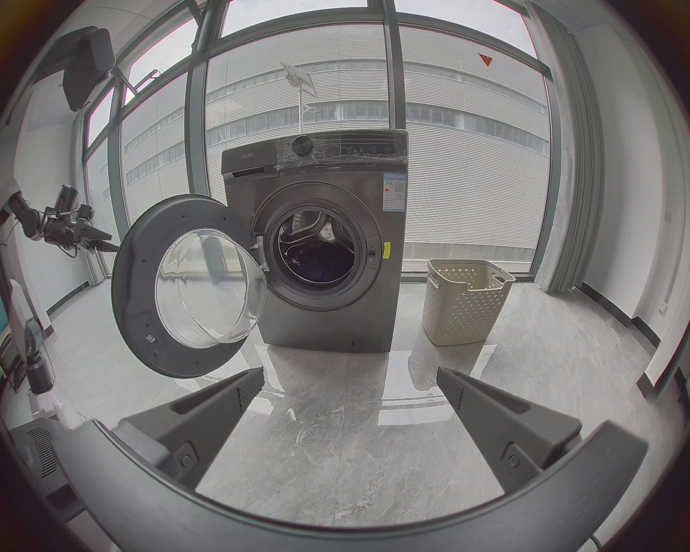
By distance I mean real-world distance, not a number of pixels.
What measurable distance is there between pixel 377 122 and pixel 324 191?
93.9cm

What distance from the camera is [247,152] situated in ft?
1.534

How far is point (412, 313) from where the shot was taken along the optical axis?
1.040 m

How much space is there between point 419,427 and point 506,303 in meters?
1.107

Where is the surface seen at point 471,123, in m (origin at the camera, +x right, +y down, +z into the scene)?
(0.858, -1.033, 0.888)

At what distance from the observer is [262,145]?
0.459m

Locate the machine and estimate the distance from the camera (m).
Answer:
(323, 238), 0.628 m

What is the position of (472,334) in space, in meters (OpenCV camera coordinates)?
(0.596, 0.278, 0.752)

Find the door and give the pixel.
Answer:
(187, 288)

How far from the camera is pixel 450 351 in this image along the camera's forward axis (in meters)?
0.758

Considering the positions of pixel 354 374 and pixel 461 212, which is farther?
pixel 461 212

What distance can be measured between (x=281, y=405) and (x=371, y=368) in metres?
0.379

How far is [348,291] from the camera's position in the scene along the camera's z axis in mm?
653

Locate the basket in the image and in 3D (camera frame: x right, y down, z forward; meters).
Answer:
(463, 297), at (0.469, 0.089, 0.664)

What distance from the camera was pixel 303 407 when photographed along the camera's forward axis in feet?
1.847

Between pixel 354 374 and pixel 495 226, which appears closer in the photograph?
pixel 354 374

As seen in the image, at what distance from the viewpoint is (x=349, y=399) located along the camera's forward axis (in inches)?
23.42

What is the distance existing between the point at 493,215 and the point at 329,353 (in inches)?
59.95

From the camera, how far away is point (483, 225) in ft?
4.040

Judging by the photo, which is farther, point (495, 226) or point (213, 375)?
point (495, 226)
